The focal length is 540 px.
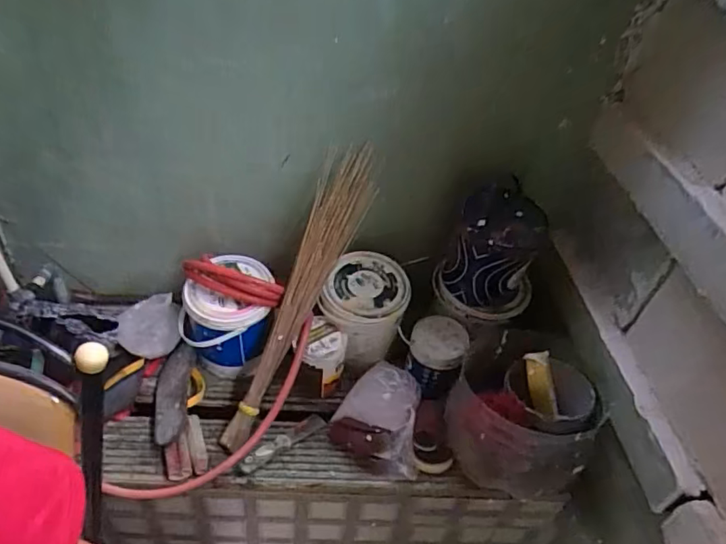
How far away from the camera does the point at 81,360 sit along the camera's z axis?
64.4 centimetres

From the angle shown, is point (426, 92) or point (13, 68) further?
point (426, 92)

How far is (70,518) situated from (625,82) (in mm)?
1005

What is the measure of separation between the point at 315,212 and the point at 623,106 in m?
0.552

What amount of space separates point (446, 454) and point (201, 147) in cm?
74.0

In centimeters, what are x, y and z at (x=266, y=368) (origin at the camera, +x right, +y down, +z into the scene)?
(-18.2, 18.0, 97.9)

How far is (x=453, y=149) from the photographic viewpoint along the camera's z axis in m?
1.305

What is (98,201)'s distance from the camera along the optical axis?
3.492 ft

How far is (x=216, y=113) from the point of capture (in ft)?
3.281

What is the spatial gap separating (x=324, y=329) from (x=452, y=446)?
1.011 feet

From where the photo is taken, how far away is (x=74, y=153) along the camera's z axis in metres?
0.993

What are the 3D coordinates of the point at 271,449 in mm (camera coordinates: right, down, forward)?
(-173, 332, 974)

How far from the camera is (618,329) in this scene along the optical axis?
3.104ft

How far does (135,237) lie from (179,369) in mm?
308

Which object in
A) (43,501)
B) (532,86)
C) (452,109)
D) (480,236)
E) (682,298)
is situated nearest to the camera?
(43,501)

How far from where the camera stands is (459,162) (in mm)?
1340

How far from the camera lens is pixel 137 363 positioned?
1038 mm

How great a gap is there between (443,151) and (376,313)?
49.6cm

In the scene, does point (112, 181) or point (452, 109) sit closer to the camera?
point (112, 181)

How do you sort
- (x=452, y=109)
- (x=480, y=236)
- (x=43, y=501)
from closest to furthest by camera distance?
(x=43, y=501) → (x=480, y=236) → (x=452, y=109)

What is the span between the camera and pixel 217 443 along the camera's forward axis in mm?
975

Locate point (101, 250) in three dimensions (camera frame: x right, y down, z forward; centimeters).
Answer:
(-56.7, -4.6, 110.4)

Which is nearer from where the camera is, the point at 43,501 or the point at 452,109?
the point at 43,501
